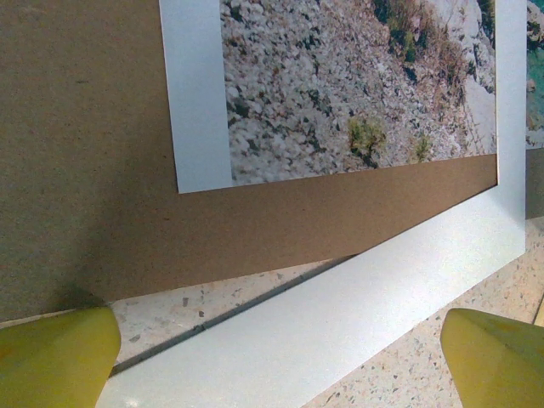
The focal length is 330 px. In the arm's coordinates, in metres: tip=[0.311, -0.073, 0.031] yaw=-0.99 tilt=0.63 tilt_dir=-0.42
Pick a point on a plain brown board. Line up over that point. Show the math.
Plain brown board: pixel (535, 155)
Where the gripper would land: (244, 298)
Offset right in the picture ≈ 0.186 m
Offset up in the picture ≈ 0.047 m
Picture right, in the arm's axes = (cos(yaw), sin(yaw)) = (cos(-0.99), sin(-0.99)) = (0.549, -0.836)
Picture up, in the arm's axes = (-sin(yaw), cos(yaw)) = (0.836, 0.549)
Move = offset right × picture right + offset up × picture up = 0.186 × (0.549, -0.836) + 0.047 × (0.836, 0.549) = (0.141, -0.130) m
New position = tip + move = (0.311, -0.073) + (0.141, -0.130) = (0.452, -0.203) m
Distance to move = √(0.141² + (-0.130)²) = 0.192 m
Lined up before the move (within 0.02 m)? 0.192 ≥ 0.02, so no
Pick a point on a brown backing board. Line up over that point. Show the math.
Brown backing board: pixel (97, 220)
Where the gripper would land: (244, 298)
Offset right in the picture ≈ -0.042 m
Offset up in the picture ≈ 0.030 m
Picture right, in the arm's axes = (cos(yaw), sin(yaw)) = (cos(-0.99), sin(-0.99)) = (0.549, -0.836)
Picture up, in the arm's axes = (-sin(yaw), cos(yaw)) = (0.836, 0.549)
Move = offset right × picture right + offset up × picture up = -0.042 × (0.549, -0.836) + 0.030 × (0.836, 0.549) = (0.002, 0.052) m
New position = tip + move = (0.311, -0.073) + (0.002, 0.052) = (0.313, -0.021) m
Distance to move = √(0.002² + 0.052²) = 0.052 m
Lined up before the move (within 0.02 m)? 0.052 ≥ 0.02, so no
